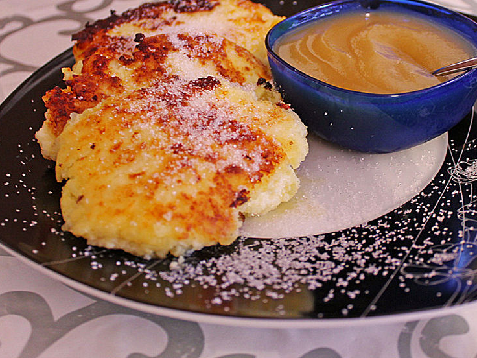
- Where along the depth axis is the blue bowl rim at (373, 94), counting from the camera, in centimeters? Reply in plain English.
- In camera coordinates, the blue bowl rim at (373, 94) has a depth of 40.3 cm.
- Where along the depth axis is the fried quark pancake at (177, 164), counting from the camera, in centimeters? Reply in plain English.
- In camera coordinates, the fried quark pancake at (177, 164) has a depth of 37.8 cm.
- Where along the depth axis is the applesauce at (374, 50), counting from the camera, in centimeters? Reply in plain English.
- In camera coordinates, the applesauce at (374, 50) has a depth of 44.1 cm.
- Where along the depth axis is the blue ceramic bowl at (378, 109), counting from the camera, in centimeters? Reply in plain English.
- In camera coordinates, the blue ceramic bowl at (378, 109) has a depth of 40.7 cm.
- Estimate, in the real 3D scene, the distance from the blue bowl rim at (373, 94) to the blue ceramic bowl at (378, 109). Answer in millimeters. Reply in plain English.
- Measured in 3D, the distance from the blue bowl rim at (373, 94) to the blue ceramic bowl at (378, 109) is 8 mm.
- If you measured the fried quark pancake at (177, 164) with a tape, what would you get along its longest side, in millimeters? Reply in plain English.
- Physically, the fried quark pancake at (177, 164) is about 109 mm in length.
